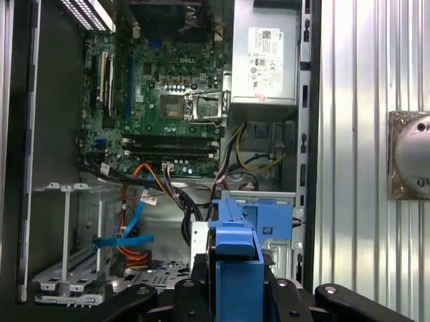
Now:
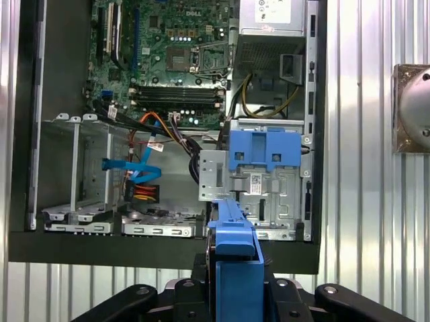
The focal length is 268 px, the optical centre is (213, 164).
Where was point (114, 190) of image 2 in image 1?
[106, 252]
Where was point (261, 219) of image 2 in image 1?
hidden
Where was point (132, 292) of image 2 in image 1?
on the gripper
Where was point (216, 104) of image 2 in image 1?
[210, 155]
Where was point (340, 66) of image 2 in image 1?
[335, 111]
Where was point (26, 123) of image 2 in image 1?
[16, 195]
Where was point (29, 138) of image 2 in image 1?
[19, 210]
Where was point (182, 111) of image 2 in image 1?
[176, 161]
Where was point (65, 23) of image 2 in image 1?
[57, 82]
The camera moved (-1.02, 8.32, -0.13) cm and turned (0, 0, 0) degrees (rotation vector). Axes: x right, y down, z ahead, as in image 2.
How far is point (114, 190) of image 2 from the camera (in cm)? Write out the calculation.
Match in image 1: (106, 252)
Lens distortion: small
With the camera's turn undone = (106, 252) rotated by (0, 0, 0) degrees = (106, 252)
Shift in y = 252 − 190 = 62 px
Pixels from centre = 252 − 164 = 88 px
Depth = (focal length × move down − pixels from centre × move ahead) ÷ shift = (268 × 8.32 − 88 × (-0.13)) ÷ 62 = (2229.76 − (-11.44)) ÷ 62 = 2241.2 ÷ 62 = 36.1 cm
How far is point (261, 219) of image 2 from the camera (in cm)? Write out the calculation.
Match in image 1: hidden, so can't triangulate
Depth ≈ 31.2 cm
